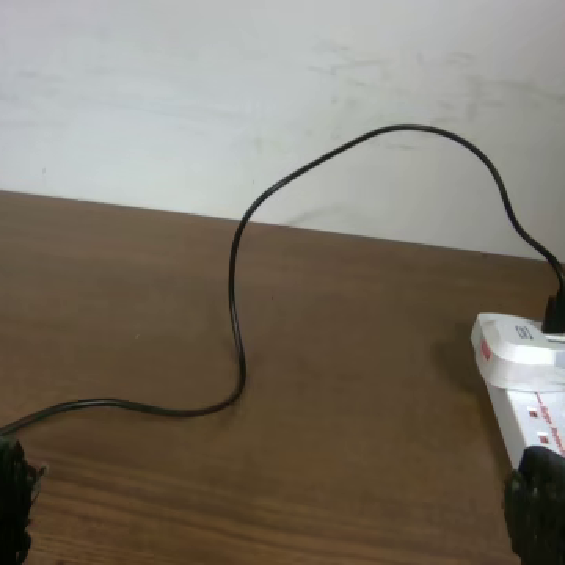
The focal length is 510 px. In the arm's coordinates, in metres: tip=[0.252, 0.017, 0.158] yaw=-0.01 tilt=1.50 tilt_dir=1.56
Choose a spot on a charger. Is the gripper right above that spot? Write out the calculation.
Charger: at (234, 306)
Going straight down, the gripper lands: below the image
Error right in the image ≈ -0.026 m
Error up in the image ≈ 0.319 m
Image right, in the arm's axes = (cos(yaw), sin(yaw)) = (cos(-0.01), sin(-0.01)) = (1.000, -0.010)
Image up, in the arm's axes = (-sin(yaw), cos(yaw)) = (0.010, 1.000)
Move = error right × image right + error up × image up = -0.026 × (1.000, -0.010) + 0.319 × (0.010, 1.000) = (-0.023, 0.319) m
Goal = tip + move = (0.252, 0.017) + (-0.023, 0.319) = (0.229, 0.336) m
Length of the move = √((-0.023)² + 0.319²) = 0.320 m
Lined up (within 0.02 m)? 0.320 ≥ 0.02, so no
